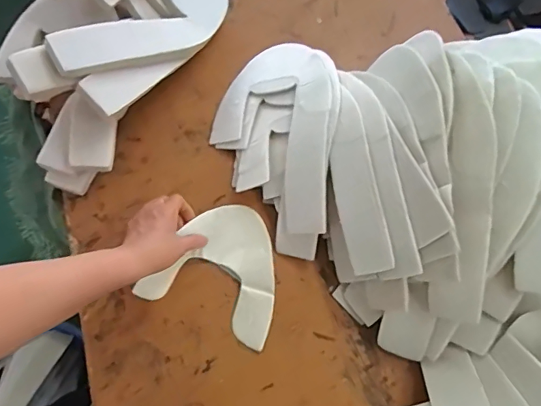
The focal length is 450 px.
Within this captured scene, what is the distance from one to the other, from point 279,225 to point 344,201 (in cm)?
9.8

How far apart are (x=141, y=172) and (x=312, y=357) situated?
13.90 inches

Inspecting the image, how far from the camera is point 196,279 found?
0.613 meters

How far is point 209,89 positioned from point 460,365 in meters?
0.524

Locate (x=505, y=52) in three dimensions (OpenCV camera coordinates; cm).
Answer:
(29.1, -18.7, 56.4)

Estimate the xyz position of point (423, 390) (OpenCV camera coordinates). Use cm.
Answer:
(18.2, 22.3, 54.1)

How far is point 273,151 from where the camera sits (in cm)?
64.6

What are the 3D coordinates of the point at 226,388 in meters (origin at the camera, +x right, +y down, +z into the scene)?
(-0.054, 0.228, 0.558)

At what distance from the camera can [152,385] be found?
560mm

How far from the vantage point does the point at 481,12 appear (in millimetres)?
784

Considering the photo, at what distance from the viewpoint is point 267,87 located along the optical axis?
68.9cm

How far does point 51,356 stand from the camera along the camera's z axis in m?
1.071

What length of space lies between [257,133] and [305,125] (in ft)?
0.257

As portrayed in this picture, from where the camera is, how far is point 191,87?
729 millimetres

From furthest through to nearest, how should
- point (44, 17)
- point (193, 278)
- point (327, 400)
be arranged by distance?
point (44, 17), point (193, 278), point (327, 400)

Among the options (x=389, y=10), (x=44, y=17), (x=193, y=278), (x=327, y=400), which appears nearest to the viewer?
(x=327, y=400)

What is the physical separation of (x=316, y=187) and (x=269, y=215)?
0.083 meters

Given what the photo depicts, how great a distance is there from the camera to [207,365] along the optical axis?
56.9 cm

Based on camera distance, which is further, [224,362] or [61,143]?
[61,143]

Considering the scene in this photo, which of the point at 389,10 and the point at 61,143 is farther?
the point at 389,10

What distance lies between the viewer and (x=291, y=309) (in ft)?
1.950

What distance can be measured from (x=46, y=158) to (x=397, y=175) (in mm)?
472

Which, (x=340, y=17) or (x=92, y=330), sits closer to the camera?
(x=92, y=330)
